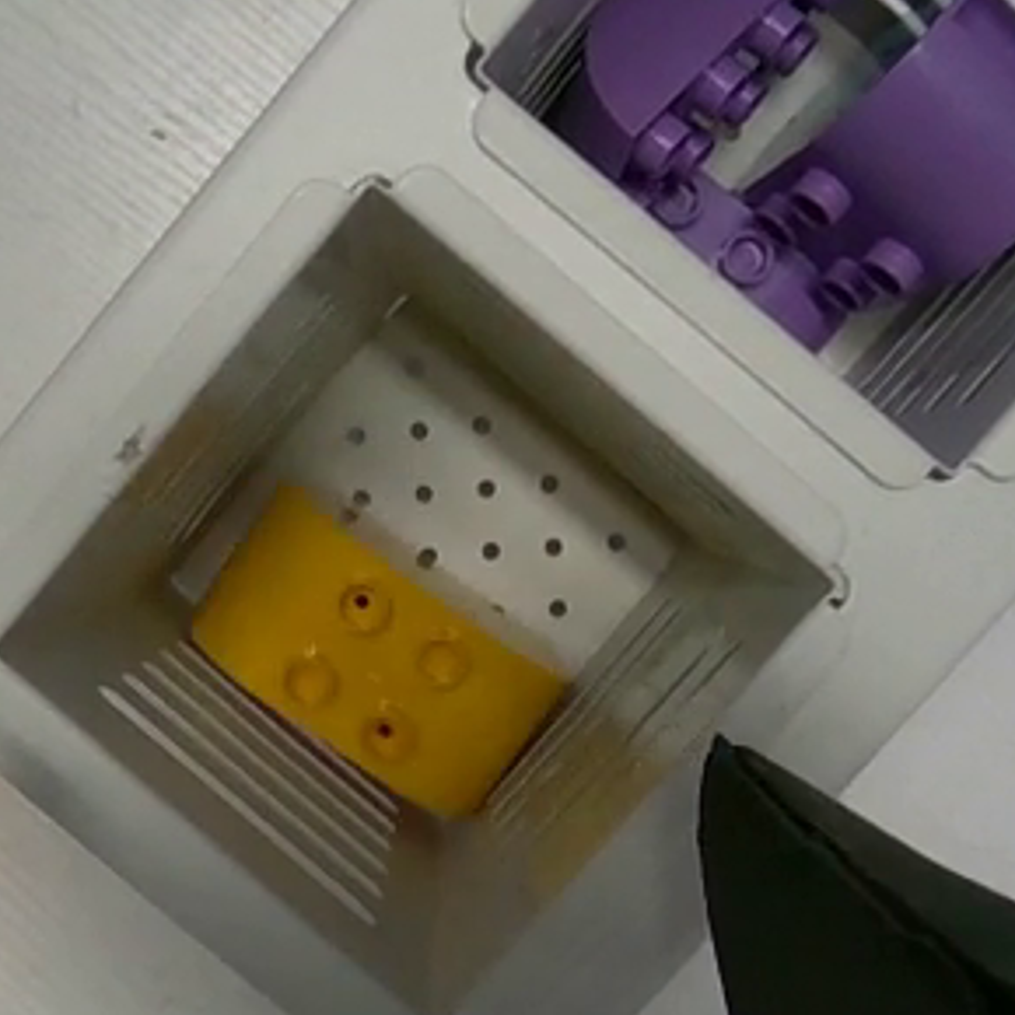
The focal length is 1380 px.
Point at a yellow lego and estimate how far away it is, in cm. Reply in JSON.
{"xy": [372, 684], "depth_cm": 23.5}
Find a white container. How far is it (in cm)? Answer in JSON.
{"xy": [113, 509], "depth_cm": 17.1}
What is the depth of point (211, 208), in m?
0.16
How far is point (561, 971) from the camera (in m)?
0.17
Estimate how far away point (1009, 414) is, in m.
0.16
